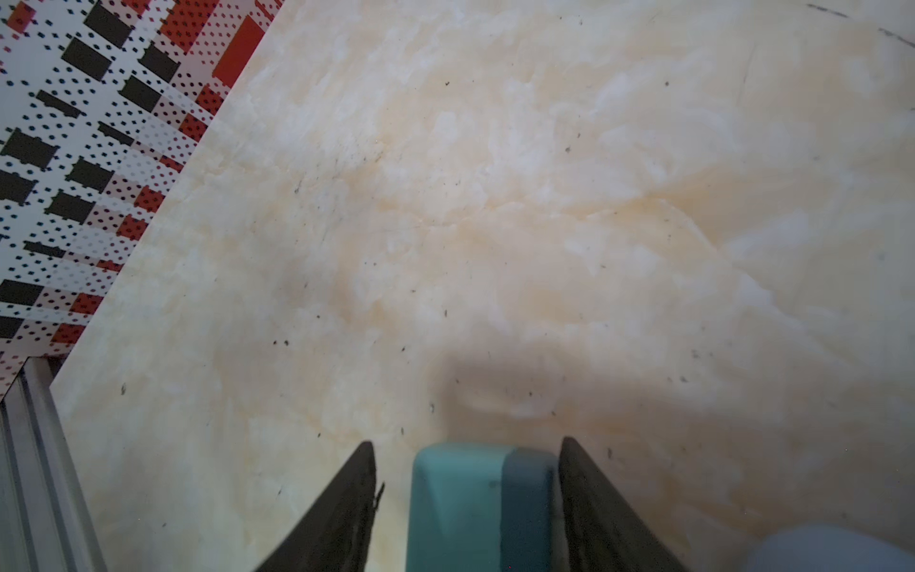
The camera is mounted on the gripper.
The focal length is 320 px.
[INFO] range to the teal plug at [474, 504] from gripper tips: 14 mm.
